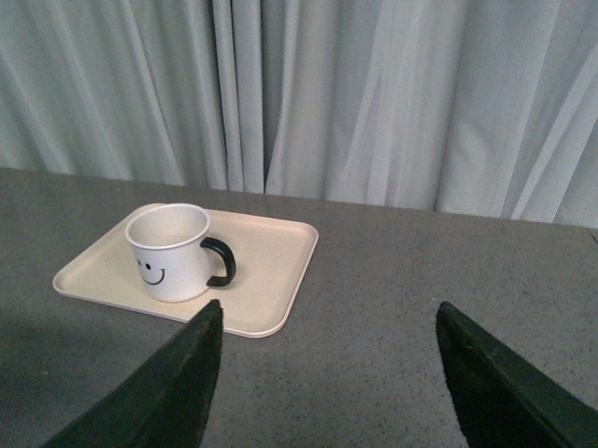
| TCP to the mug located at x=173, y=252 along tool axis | 25cm |
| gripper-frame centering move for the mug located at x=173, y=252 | 14cm left, 15cm down |
